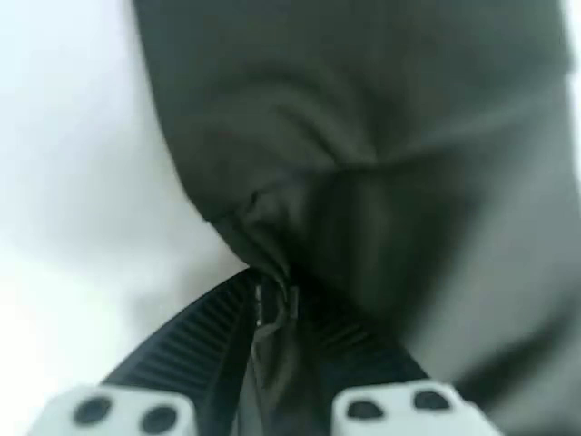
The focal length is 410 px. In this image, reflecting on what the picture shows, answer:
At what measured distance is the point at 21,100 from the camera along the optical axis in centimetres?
12.0

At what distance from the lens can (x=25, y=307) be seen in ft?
0.481

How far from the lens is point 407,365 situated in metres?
0.090

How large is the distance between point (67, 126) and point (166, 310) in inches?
2.69

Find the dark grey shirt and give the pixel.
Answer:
(363, 136)

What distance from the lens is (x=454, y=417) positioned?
0.072 metres

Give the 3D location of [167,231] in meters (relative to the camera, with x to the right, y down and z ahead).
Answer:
(-0.044, 0.004, 0.136)

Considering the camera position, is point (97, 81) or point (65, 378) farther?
point (65, 378)

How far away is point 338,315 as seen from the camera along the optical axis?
109 mm

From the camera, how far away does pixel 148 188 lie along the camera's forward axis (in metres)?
0.131

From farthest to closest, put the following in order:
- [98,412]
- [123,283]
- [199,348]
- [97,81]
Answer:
1. [123,283]
2. [97,81]
3. [199,348]
4. [98,412]

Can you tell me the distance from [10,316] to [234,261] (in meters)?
0.085

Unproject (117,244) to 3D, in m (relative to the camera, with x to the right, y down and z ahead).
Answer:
(-0.061, 0.009, 0.138)

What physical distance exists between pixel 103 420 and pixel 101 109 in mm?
88

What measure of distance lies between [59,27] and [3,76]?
23mm

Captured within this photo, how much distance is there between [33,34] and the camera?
113 millimetres

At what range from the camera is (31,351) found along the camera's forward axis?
15.4 cm

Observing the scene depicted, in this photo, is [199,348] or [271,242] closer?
[199,348]
